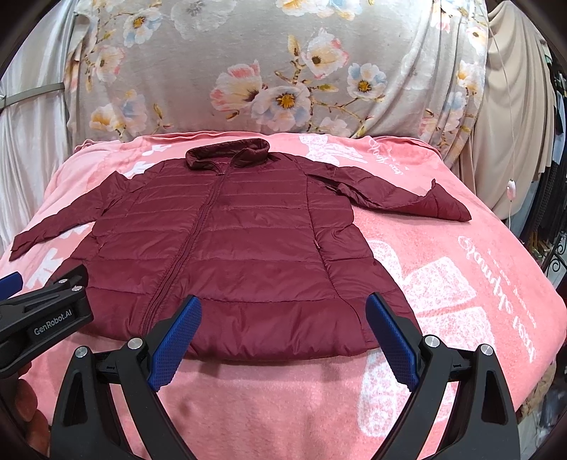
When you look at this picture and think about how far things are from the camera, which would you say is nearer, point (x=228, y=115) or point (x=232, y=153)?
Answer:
point (x=232, y=153)
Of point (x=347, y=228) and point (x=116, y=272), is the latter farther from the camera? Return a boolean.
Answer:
false
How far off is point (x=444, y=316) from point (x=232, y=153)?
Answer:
23.6 in
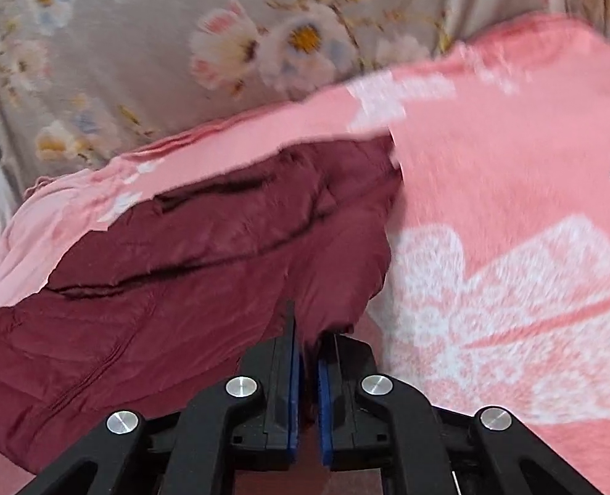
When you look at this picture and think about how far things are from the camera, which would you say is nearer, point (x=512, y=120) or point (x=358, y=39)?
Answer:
point (x=512, y=120)
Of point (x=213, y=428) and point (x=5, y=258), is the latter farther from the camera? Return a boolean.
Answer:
true
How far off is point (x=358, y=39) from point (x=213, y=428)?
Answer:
34.0 in
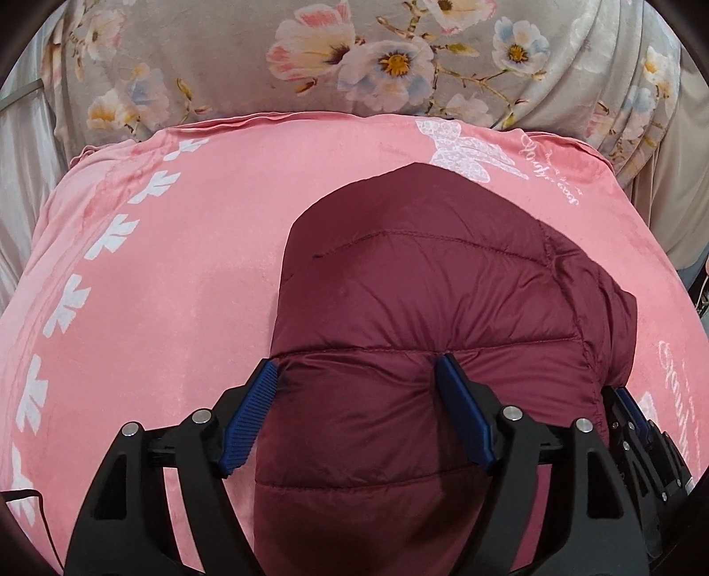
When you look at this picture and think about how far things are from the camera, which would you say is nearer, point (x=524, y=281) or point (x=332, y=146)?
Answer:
point (x=524, y=281)
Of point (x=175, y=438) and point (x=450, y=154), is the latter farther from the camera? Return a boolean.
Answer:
true
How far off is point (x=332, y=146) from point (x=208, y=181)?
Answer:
8.8 in
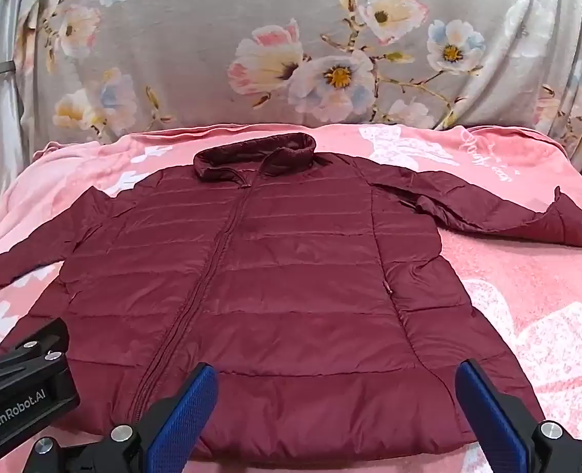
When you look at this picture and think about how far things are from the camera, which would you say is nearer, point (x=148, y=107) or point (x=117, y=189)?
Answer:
point (x=117, y=189)
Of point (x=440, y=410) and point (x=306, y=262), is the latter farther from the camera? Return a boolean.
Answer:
true
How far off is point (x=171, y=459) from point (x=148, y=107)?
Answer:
34.1 in
